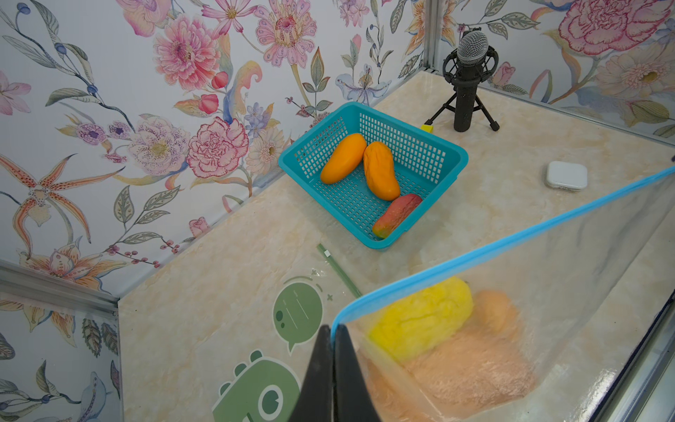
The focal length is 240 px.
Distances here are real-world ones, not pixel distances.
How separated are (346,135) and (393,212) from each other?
0.28m

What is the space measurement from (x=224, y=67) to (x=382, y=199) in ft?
1.41

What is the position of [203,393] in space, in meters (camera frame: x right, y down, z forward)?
(-0.235, 0.316, 0.424)

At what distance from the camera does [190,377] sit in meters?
0.44

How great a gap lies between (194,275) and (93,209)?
0.23 metres

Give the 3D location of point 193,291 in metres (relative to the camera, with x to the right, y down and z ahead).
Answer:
(-0.327, 0.186, 0.548)

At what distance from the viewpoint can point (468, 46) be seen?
17.45 inches

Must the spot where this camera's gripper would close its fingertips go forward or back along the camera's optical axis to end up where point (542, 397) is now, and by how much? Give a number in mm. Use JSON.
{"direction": "forward", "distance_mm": 224}

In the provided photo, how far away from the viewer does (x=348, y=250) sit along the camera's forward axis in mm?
509

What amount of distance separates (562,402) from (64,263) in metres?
0.92

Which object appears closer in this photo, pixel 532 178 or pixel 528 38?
pixel 532 178

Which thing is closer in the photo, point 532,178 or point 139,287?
point 532,178

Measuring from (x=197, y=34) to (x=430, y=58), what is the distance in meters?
0.75

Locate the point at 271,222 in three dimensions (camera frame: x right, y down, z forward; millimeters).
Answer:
(-160, 41, 601)

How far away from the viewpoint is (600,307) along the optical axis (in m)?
0.36

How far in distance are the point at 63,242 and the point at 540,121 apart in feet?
3.60

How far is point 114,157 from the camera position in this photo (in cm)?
46.2

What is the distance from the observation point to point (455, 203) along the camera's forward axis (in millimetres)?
511

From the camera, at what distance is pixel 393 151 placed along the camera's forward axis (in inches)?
23.16

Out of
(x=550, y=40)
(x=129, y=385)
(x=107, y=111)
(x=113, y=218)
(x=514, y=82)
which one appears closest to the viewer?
(x=107, y=111)

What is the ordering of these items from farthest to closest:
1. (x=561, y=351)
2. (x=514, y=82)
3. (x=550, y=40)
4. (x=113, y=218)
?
1. (x=514, y=82)
2. (x=550, y=40)
3. (x=113, y=218)
4. (x=561, y=351)

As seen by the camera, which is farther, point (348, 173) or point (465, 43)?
point (348, 173)

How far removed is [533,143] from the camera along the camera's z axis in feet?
1.79

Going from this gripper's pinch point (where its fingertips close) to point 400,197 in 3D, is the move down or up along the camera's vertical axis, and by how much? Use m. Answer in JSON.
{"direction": "up", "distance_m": 0.066}

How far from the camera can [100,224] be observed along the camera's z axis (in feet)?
1.67

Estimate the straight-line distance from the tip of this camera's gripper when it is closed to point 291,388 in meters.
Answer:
0.39

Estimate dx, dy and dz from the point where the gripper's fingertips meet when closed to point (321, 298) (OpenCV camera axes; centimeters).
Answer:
(-2.6, 12.0, 37.1)
